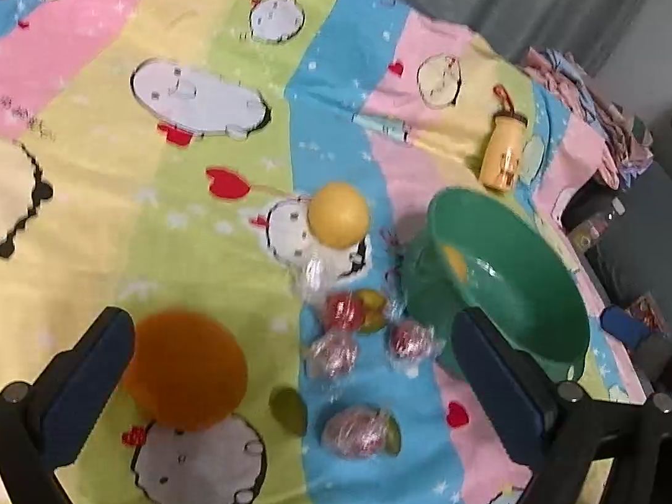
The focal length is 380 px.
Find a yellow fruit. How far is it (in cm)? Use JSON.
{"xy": [339, 212], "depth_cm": 31.1}
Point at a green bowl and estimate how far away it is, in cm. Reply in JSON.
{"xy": [508, 273], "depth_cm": 38.3}
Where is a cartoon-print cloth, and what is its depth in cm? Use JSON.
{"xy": [122, 133], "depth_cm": 30.9}
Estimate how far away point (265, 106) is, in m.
0.457
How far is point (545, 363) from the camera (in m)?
0.215
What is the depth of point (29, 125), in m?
0.258
